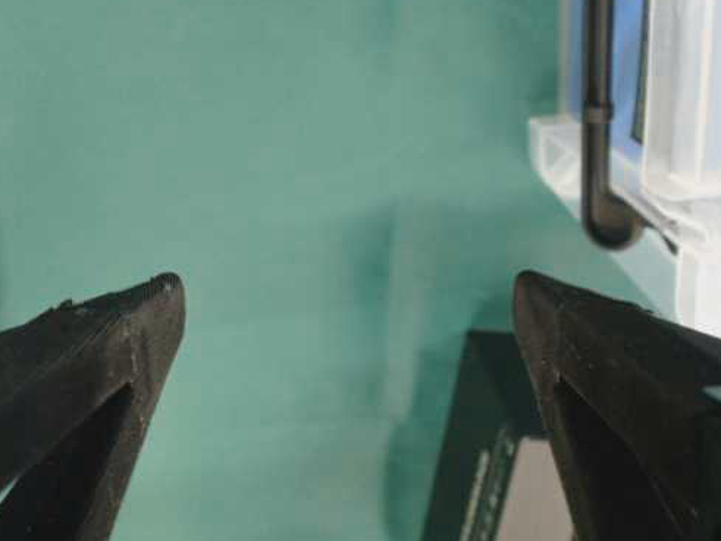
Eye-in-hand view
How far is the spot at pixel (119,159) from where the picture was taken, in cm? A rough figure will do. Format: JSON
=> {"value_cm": 38}
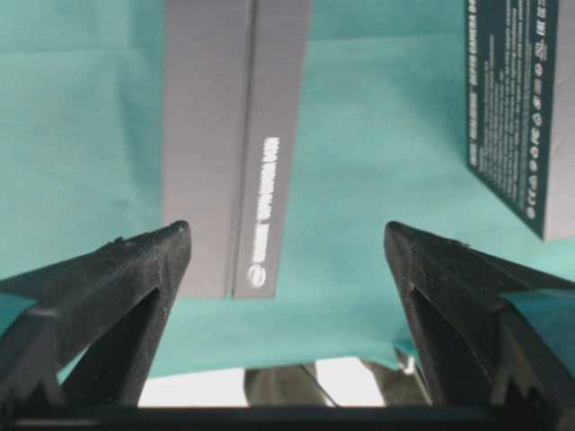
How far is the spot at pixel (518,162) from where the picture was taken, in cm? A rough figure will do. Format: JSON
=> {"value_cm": 29}
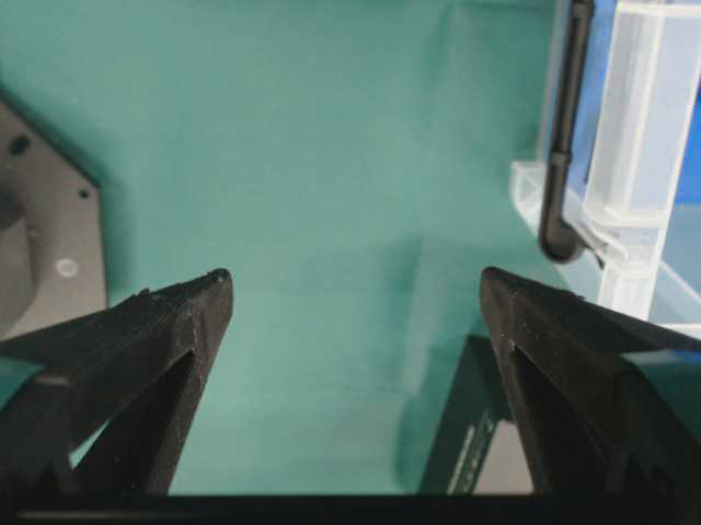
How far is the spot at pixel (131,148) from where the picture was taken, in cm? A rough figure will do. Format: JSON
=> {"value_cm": 38}
